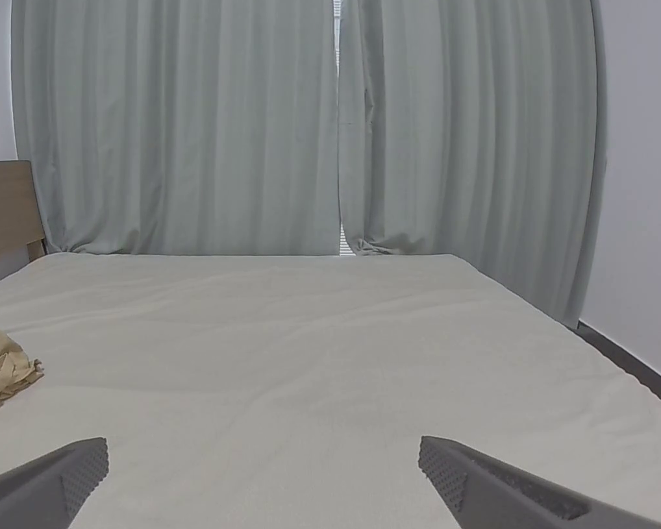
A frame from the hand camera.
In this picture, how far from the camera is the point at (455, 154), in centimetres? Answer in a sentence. The camera sees the point at (455, 154) at a depth of 143.6 centimetres.
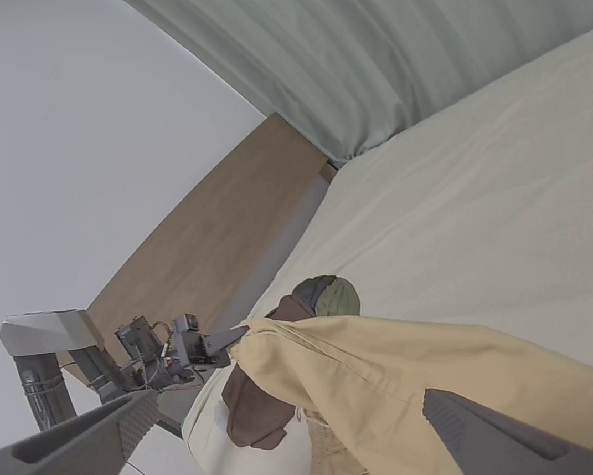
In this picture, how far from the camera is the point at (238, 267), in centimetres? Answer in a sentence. The camera sees the point at (238, 267) at a depth of 114.5 centimetres.
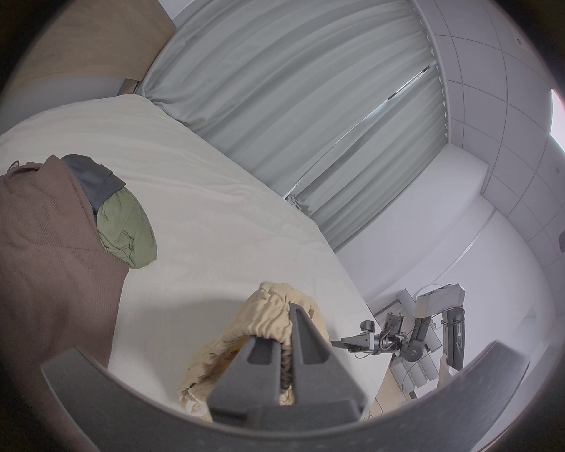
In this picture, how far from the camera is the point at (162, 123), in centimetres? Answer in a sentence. The camera sees the point at (162, 123) at a depth of 55.3 centimetres.
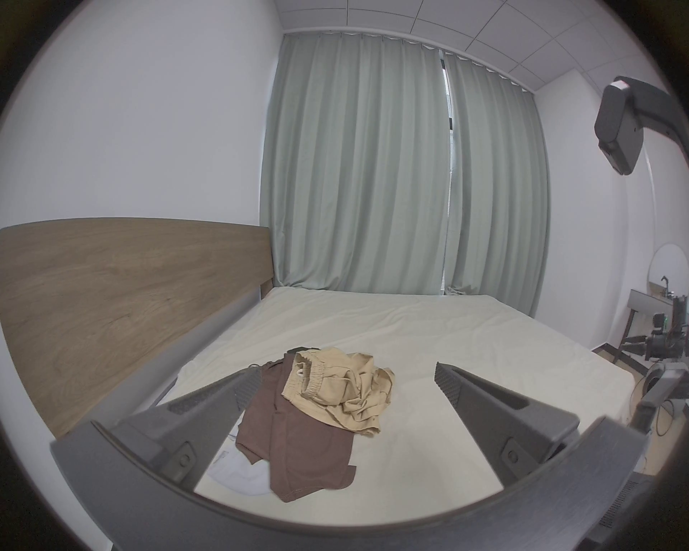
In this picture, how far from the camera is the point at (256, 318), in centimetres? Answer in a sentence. The camera sees the point at (256, 318) at a depth of 89.0 centimetres.
